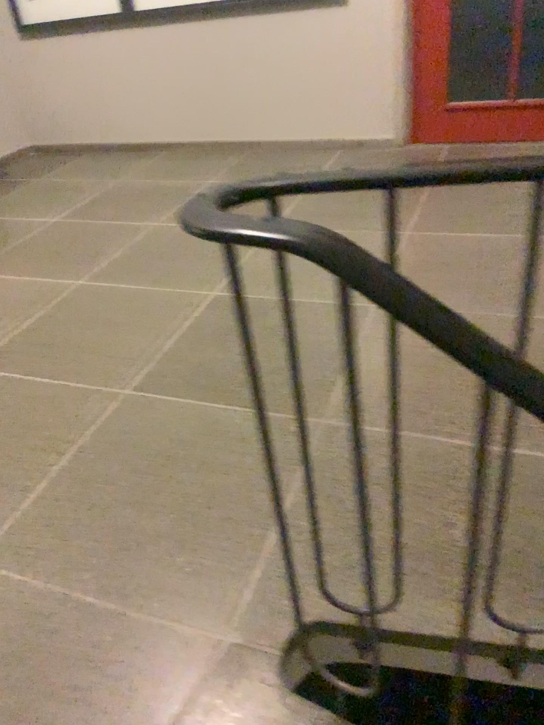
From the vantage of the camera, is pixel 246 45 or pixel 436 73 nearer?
pixel 436 73

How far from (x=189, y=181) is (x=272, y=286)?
1.67m

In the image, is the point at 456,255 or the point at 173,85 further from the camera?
the point at 173,85

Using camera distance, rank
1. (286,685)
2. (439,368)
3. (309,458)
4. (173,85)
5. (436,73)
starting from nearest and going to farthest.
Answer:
(286,685) < (309,458) < (439,368) < (436,73) < (173,85)

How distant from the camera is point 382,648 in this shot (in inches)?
48.7

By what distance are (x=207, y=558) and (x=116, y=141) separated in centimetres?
401

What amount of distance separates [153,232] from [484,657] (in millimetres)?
2542

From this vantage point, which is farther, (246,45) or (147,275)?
(246,45)

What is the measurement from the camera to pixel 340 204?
10.3ft

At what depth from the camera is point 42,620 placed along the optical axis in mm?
1282

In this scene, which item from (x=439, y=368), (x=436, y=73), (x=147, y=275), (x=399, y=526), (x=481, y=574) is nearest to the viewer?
(x=481, y=574)

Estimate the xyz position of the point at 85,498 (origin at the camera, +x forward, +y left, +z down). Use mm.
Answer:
(1581, 489, 379)

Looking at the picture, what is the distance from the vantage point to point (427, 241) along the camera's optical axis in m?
2.67

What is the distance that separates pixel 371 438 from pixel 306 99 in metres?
3.00

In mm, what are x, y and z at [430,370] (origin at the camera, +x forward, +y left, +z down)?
(1853, -494, 50)

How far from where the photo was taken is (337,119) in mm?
3924

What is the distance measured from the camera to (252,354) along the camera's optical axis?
1.81 m

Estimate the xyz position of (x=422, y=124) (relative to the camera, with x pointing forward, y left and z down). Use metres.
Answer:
(3.78, -0.95, -1.45)

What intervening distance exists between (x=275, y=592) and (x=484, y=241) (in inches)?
74.1

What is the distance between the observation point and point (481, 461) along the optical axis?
5.05ft

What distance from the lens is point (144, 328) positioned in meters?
2.31

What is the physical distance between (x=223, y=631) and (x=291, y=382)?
1.93ft

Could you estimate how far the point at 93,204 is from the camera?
3.67 m
